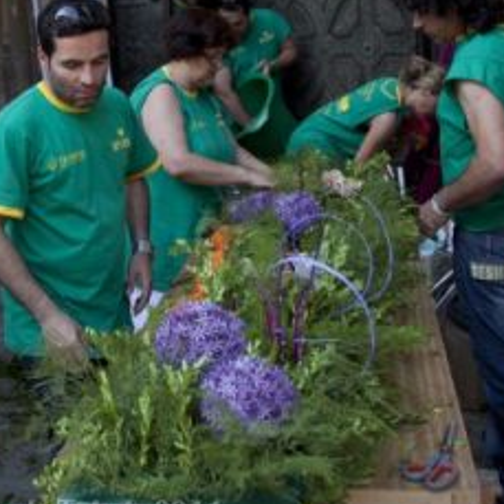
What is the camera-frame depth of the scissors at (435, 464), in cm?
199.4
